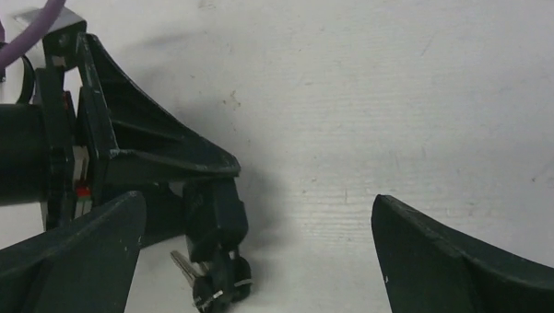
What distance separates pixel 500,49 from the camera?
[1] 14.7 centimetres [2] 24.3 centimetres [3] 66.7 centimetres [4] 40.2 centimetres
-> 2
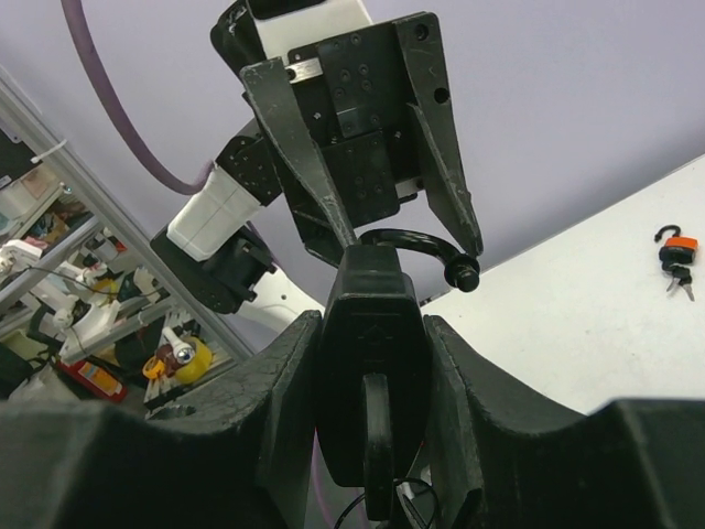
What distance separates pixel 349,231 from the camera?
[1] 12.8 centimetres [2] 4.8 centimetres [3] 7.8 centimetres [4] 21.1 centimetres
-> 4
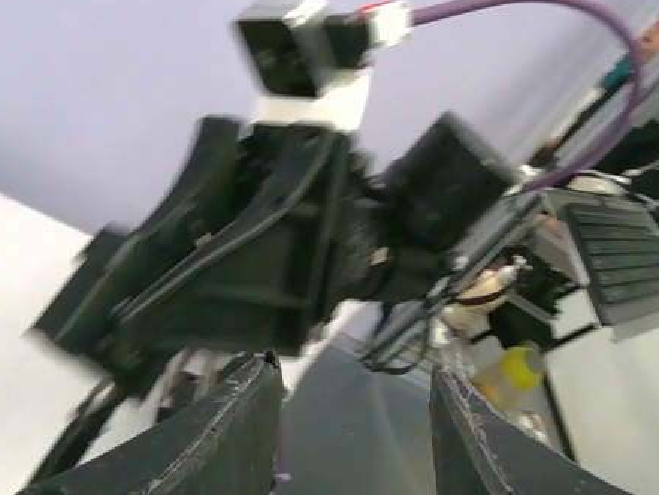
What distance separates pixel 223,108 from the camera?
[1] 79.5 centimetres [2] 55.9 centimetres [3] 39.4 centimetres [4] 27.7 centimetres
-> 1
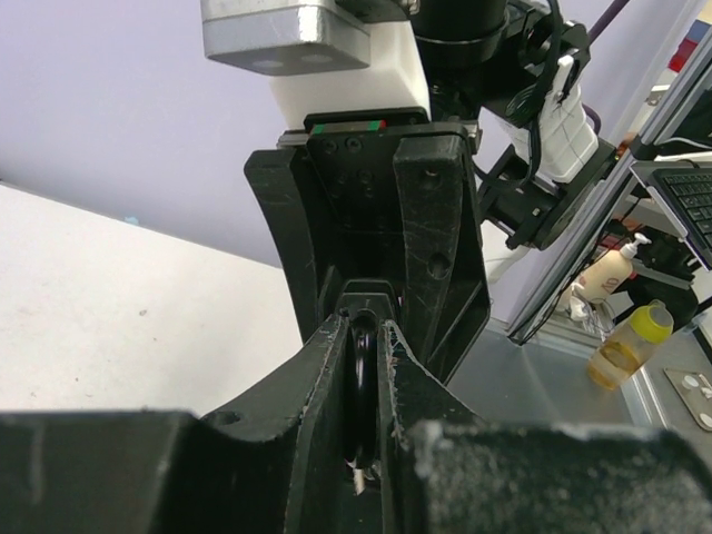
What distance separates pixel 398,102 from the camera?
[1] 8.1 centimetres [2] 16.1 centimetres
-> 2
